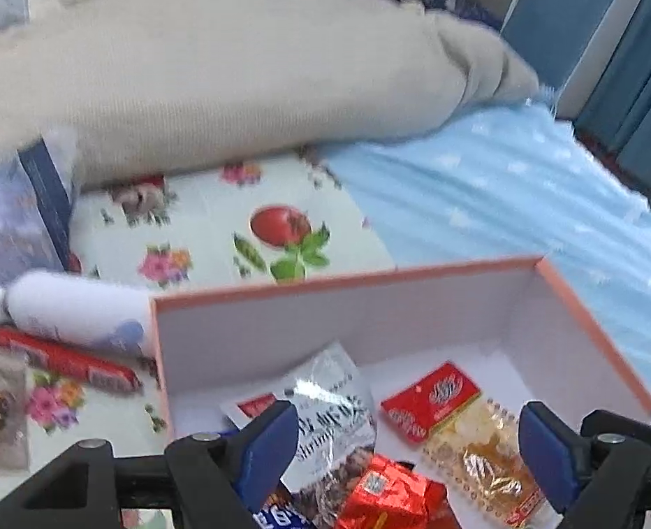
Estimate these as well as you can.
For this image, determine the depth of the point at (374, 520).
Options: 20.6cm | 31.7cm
31.7cm
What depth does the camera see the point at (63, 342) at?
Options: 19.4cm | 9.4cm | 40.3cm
40.3cm
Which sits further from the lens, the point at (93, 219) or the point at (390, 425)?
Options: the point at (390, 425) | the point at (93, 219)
the point at (93, 219)
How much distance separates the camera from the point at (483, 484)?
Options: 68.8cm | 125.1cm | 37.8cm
37.8cm
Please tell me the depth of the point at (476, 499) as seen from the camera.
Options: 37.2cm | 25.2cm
37.2cm
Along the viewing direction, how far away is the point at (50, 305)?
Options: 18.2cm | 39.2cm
39.2cm
